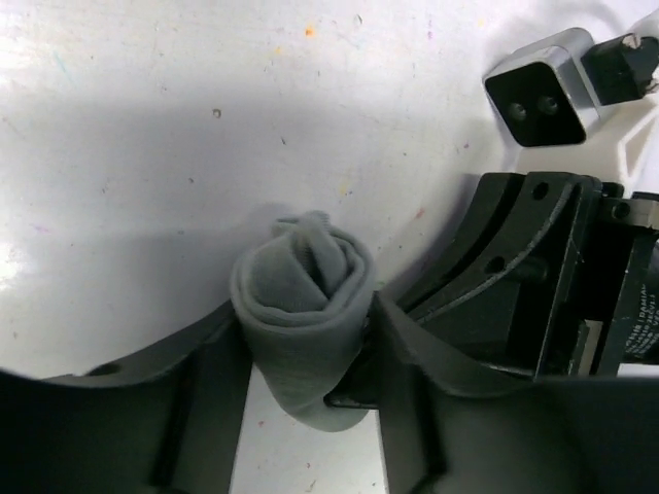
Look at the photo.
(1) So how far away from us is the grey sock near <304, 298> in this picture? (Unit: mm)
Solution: 126
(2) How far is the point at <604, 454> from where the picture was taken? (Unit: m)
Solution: 0.030
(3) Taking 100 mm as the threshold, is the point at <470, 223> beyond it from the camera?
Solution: yes
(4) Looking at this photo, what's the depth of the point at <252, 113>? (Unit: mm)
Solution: 134
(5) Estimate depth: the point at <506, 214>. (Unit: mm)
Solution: 171
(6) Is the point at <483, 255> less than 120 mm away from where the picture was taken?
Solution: no
